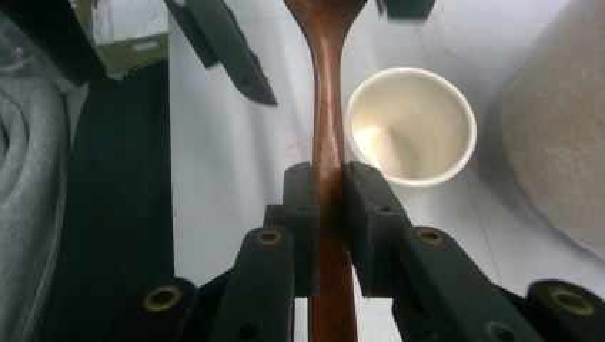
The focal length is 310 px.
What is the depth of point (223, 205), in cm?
20.9
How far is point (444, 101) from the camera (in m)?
0.158
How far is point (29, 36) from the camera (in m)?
0.390
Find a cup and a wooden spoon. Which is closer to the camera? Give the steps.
Cup: at (410, 127), depth ~ 19.6 cm
Wooden spoon: at (324, 17), depth ~ 9.5 cm
Comparison: 9.5 < 19.6
Closer: wooden spoon
